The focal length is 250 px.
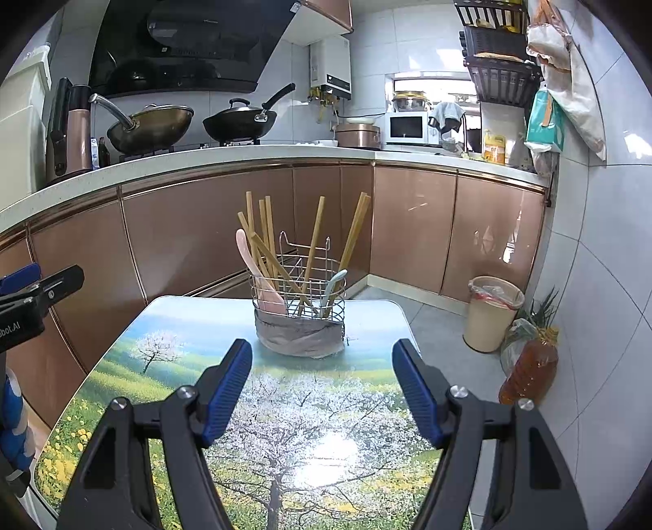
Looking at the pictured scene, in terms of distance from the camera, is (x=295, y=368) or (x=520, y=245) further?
(x=520, y=245)

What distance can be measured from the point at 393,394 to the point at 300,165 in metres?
0.782

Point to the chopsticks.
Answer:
(314,241)

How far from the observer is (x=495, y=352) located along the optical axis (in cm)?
92.7

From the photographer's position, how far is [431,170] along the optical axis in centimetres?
104.3

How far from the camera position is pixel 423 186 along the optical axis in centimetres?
110.6

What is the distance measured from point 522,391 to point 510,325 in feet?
1.086

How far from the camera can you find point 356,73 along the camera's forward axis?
1481 mm

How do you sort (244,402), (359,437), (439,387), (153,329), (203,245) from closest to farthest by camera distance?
1. (439,387)
2. (359,437)
3. (244,402)
4. (153,329)
5. (203,245)

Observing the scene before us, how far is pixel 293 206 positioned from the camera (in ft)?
2.835

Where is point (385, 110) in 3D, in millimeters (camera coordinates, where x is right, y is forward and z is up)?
(463, 1524, 1213)

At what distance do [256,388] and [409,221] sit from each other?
1138 millimetres

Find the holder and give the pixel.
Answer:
(300, 310)

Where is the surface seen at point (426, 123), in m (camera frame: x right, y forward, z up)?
(0.690, 1.342, 1.008)

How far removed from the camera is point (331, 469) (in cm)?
21.7

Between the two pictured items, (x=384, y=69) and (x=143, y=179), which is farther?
(x=384, y=69)

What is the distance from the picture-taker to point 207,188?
1.933 feet

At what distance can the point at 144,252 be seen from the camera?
1.631 feet

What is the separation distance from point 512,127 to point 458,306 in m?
1.188
